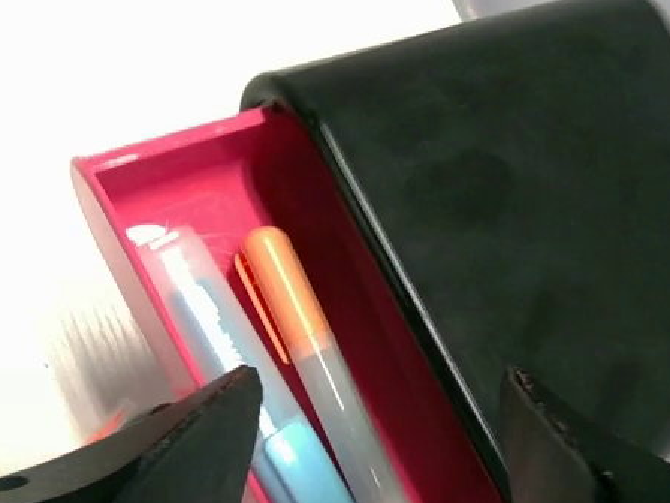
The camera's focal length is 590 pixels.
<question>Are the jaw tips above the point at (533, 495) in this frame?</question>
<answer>yes</answer>
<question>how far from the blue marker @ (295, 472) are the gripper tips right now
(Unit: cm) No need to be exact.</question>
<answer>5</answer>
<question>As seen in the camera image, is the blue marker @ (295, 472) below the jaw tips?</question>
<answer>yes</answer>
